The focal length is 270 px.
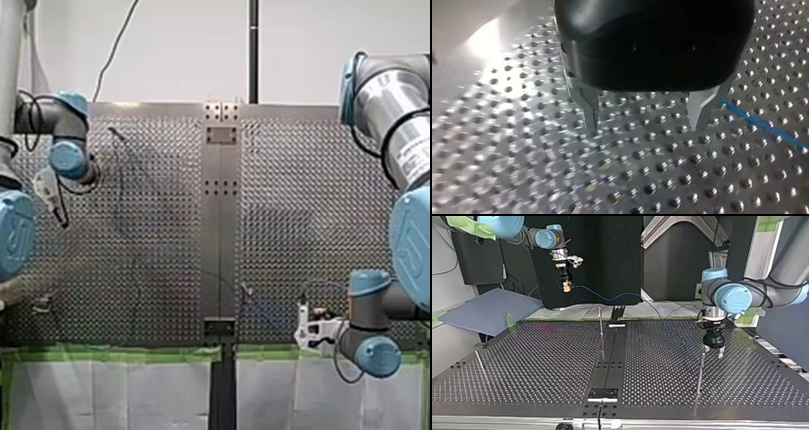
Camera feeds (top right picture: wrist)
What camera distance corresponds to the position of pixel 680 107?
242 mm

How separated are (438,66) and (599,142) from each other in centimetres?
19.5

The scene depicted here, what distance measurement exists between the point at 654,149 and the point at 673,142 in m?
0.02

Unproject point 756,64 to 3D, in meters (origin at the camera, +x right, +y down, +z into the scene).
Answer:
(0.130, -0.050, 0.265)

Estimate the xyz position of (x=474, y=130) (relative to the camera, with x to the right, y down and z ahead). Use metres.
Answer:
(-0.130, 0.013, 0.238)

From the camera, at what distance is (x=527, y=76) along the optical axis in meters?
0.27

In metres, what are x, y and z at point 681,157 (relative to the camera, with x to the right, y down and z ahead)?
(0.046, 0.034, 0.217)

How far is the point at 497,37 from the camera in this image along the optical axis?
0.30 metres

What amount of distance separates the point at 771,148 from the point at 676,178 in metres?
0.08

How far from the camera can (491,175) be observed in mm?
215

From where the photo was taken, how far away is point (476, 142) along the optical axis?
0.760 feet

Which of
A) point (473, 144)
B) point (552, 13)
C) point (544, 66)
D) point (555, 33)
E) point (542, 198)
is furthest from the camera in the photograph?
point (552, 13)

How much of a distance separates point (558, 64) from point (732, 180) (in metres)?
0.19

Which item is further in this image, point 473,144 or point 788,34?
point 788,34

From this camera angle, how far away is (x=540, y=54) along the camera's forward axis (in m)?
0.28

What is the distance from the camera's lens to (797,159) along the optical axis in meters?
0.21

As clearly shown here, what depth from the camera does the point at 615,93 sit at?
0.832 feet

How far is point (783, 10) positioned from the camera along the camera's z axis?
0.31 meters

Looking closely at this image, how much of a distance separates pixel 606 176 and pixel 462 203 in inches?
4.32

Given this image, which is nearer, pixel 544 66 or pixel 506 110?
pixel 506 110

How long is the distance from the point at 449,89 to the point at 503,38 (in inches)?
3.11

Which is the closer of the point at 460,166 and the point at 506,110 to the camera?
the point at 460,166

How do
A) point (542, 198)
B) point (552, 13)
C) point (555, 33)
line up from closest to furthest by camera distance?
1. point (542, 198)
2. point (555, 33)
3. point (552, 13)
